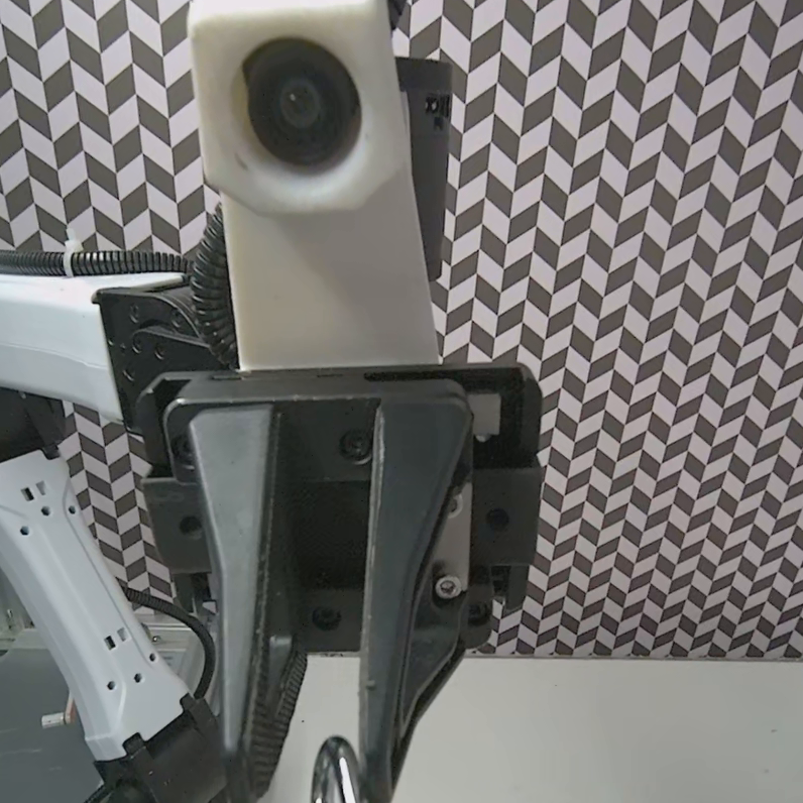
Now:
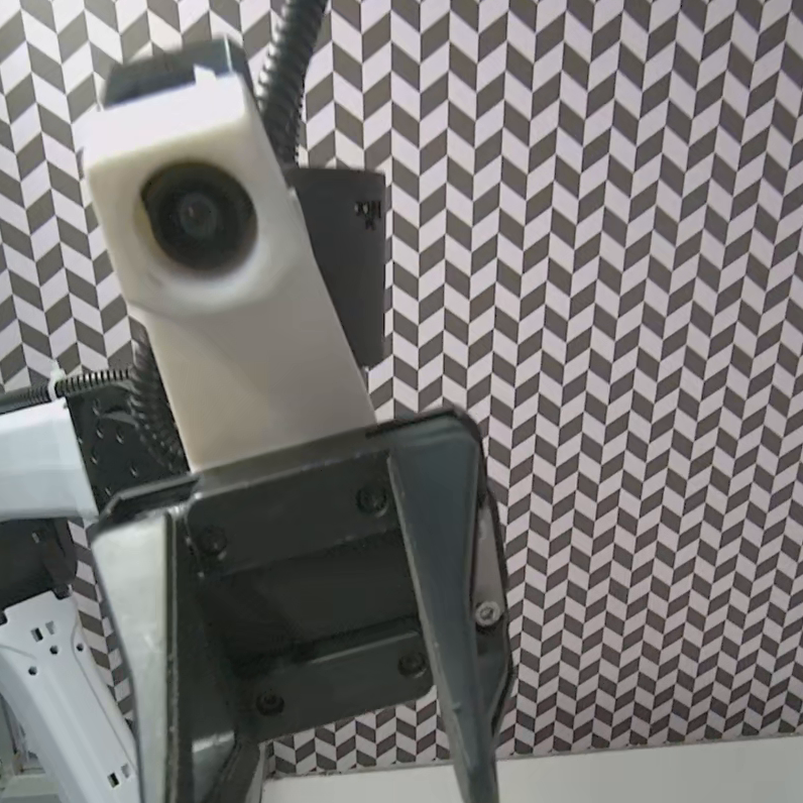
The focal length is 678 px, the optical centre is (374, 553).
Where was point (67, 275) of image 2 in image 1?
[77, 101]
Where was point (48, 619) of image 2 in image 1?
[39, 480]
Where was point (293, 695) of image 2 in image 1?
moved
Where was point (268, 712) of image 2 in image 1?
moved
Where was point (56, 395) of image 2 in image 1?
moved
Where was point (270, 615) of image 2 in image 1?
moved
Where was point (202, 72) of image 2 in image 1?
moved
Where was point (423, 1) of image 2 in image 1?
out of view
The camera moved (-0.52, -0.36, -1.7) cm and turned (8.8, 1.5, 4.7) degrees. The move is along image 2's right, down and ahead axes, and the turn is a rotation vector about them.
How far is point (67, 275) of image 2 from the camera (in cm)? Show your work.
Match in image 1: (77, 101)
Lens distortion: small, but non-square pixels can throw off triangulation
Depth ≈ 62.2 cm
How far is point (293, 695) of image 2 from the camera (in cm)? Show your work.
Match in image 1: it moved, so can't triangulate
Depth ≈ 17.9 cm
